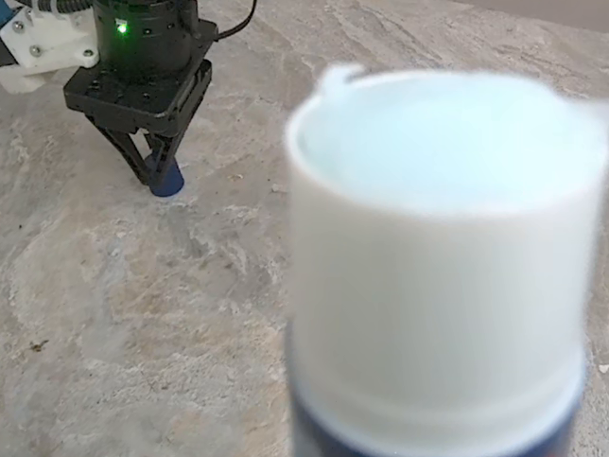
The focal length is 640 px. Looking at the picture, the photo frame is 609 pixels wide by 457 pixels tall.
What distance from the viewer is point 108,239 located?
19.61 inches

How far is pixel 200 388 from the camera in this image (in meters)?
0.41

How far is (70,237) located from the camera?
50.4 centimetres

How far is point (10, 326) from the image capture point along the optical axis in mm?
456

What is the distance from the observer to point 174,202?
51.8 cm

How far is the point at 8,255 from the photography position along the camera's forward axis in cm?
49.7

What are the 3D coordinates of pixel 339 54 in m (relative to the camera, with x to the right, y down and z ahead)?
(0.038, -0.166, 0.633)

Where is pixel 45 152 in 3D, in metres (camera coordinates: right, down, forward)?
(-0.213, -0.064, 0.573)

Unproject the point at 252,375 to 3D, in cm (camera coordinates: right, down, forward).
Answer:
(-2.8, 8.1, 40.9)

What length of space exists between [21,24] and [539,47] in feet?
1.52

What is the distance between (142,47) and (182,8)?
0.109 ft

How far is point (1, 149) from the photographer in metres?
0.58

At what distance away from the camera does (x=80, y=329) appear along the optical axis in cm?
44.7

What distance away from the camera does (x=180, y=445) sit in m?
0.39
